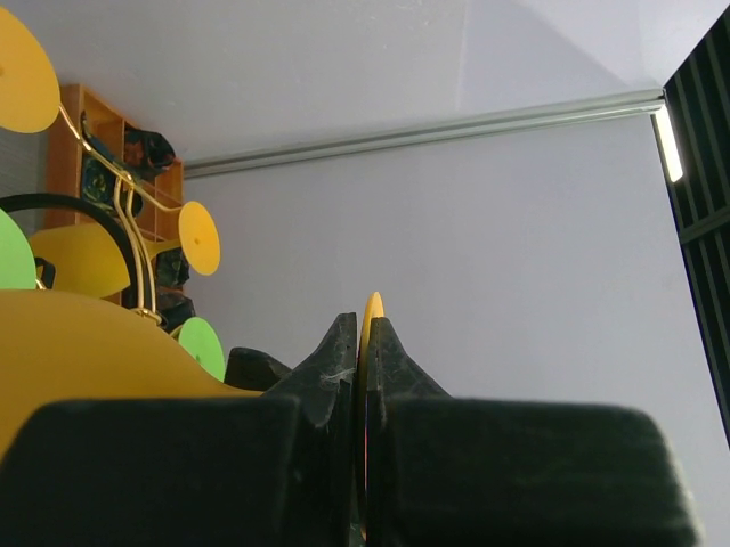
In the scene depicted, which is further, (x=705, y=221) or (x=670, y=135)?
(x=670, y=135)

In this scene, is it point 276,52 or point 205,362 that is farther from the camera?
point 276,52

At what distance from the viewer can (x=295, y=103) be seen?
0.731m

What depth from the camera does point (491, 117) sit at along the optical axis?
81.6cm

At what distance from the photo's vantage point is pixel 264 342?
82.7cm

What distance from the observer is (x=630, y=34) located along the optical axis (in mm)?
639

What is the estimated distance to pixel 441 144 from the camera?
849 mm

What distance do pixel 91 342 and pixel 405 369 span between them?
0.320 feet

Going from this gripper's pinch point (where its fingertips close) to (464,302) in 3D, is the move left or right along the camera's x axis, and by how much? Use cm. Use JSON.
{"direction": "right", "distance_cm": 17.8}

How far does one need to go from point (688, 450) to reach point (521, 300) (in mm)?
343

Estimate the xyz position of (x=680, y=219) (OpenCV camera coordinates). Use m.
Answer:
(1.834, -0.326, 2.569)

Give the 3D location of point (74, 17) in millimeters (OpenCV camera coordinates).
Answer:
(-346, -307, 526)

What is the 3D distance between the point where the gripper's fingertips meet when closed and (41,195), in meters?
0.351

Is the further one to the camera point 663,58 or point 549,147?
point 549,147

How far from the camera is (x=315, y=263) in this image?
84.1cm

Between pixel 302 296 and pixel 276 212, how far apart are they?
17.7cm

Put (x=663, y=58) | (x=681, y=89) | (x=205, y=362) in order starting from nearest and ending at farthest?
(x=205, y=362)
(x=663, y=58)
(x=681, y=89)

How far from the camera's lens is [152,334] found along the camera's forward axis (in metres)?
0.148

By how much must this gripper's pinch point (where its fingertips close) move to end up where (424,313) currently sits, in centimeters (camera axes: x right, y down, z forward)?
(10.8, 5.2, 64.6)

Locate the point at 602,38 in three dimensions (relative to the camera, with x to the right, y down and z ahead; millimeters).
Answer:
(345, -344, 640)

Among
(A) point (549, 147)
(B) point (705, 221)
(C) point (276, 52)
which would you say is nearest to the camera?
(C) point (276, 52)

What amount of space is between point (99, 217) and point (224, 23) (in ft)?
1.130

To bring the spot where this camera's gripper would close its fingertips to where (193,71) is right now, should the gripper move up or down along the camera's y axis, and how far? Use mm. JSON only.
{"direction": "up", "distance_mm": 309}

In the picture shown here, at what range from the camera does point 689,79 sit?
255.6cm

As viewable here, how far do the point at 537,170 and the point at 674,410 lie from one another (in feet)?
1.512

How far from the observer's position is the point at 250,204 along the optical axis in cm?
88.3

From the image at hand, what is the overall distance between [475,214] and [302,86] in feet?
1.218
